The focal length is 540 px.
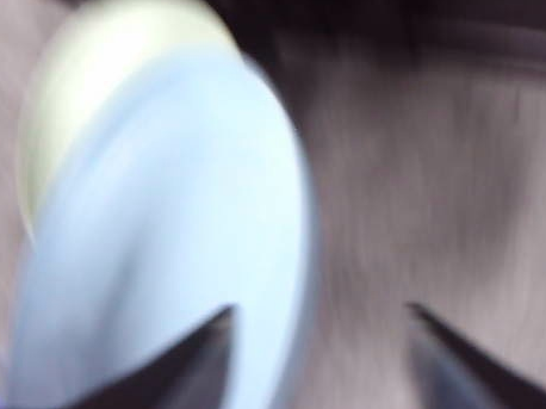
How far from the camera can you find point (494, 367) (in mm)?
94

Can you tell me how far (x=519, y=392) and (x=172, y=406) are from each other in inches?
2.21

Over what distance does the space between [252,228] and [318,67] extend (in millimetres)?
152

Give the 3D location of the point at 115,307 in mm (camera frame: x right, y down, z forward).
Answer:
(-72, 47, 254)

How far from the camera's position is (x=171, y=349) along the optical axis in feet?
0.345

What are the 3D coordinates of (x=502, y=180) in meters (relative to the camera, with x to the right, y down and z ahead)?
(0.115, -0.012, 0.261)

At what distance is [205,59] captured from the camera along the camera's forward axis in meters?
0.237

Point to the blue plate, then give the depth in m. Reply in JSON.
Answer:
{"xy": [171, 274], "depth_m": 0.239}

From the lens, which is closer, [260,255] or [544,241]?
[260,255]

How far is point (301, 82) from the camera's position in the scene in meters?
0.327

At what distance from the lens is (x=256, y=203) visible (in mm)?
205

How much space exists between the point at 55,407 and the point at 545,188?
0.798 feet

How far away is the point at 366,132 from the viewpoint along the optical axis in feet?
0.991

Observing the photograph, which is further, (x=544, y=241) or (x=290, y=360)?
(x=544, y=241)

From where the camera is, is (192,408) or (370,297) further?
(370,297)

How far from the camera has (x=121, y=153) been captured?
0.266 metres

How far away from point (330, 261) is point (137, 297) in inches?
4.38

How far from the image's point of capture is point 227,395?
12.2cm
